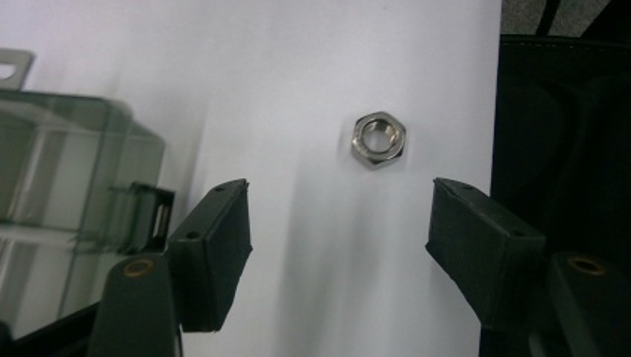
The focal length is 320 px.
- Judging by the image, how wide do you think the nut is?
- Roughly 0.8 in
